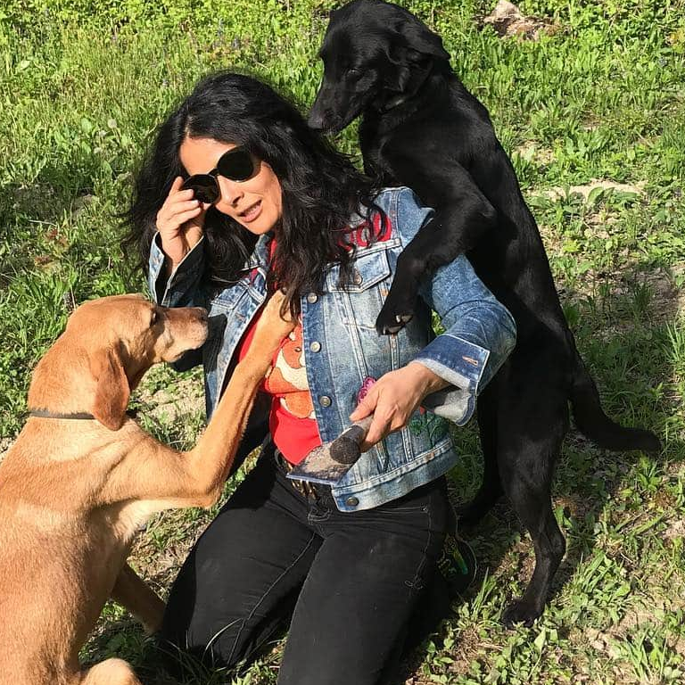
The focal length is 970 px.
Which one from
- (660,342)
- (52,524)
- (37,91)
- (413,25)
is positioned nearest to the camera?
(52,524)

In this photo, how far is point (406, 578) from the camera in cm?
309

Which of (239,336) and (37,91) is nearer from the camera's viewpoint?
(239,336)

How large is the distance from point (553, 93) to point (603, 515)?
3802 mm

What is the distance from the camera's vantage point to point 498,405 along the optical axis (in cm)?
328

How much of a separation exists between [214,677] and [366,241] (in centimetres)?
157

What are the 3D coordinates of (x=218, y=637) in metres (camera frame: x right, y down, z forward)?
(-0.43, 1.02, 3.30)

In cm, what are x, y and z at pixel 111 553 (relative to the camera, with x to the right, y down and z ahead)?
(-76, 69, 314)

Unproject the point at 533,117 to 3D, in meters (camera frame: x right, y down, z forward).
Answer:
(1.25, -1.47, 6.48)

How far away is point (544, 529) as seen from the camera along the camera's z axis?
3314mm

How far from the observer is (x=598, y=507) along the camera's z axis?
3849 millimetres

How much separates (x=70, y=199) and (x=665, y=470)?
3.92 meters

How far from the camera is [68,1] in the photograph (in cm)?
849

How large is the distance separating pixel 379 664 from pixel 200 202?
160 cm

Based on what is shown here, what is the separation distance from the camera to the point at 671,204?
18.5 ft

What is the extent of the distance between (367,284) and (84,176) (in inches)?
145

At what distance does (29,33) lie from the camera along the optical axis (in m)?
8.60

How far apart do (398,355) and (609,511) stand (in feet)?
4.27

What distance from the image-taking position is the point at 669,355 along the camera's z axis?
454cm

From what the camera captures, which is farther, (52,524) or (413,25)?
(413,25)

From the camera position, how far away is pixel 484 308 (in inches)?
112

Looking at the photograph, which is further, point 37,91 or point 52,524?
point 37,91

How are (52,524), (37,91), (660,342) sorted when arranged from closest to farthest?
1. (52,524)
2. (660,342)
3. (37,91)
